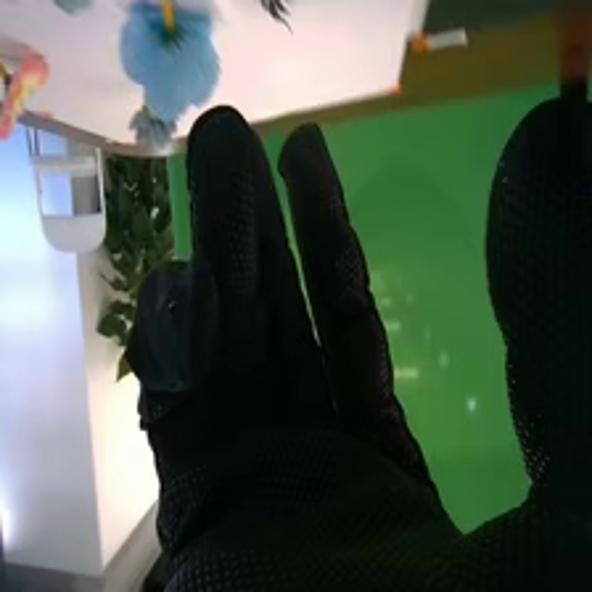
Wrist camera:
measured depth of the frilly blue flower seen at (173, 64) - 15 centimeters.
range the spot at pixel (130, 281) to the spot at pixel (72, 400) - 73 centimeters.
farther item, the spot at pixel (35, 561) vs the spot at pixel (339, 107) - The spot at pixel (35, 561).
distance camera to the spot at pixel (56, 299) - 251 centimeters.
